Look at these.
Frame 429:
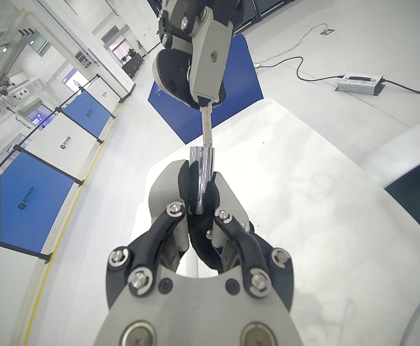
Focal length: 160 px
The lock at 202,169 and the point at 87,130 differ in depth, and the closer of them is the lock at 202,169.
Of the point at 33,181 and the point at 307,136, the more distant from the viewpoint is the point at 33,181.
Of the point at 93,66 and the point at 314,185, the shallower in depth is the point at 314,185.
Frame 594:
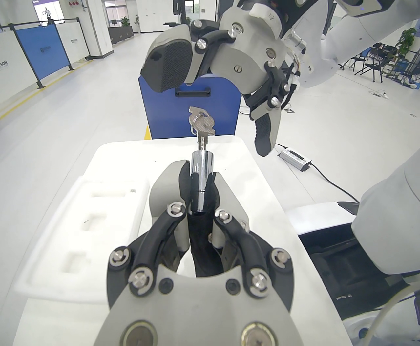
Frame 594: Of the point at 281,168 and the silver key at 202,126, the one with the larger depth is the point at 281,168.
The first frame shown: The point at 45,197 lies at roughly 243 cm from the camera.
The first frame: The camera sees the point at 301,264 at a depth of 26 cm.
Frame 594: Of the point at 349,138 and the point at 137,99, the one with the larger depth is the point at 137,99.
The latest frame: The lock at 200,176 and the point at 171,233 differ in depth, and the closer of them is the point at 171,233.
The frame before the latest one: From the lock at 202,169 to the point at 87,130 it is 485 cm.
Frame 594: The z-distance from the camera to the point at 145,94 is 61 cm.
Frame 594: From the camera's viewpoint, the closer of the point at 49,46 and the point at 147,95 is the point at 147,95.
